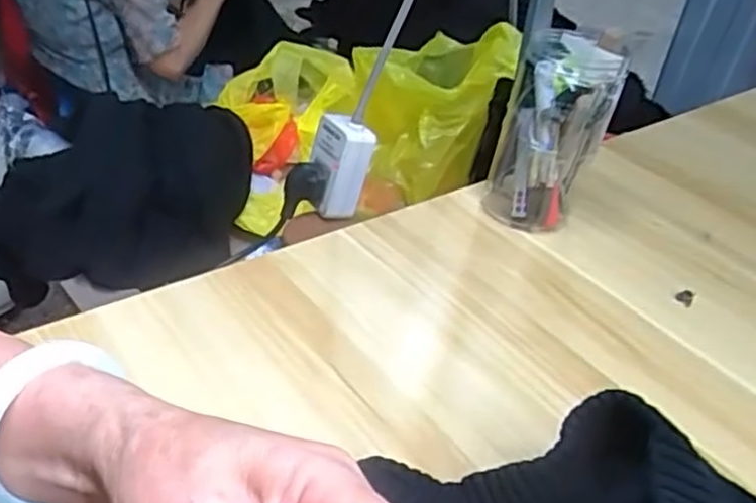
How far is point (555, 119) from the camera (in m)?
0.581
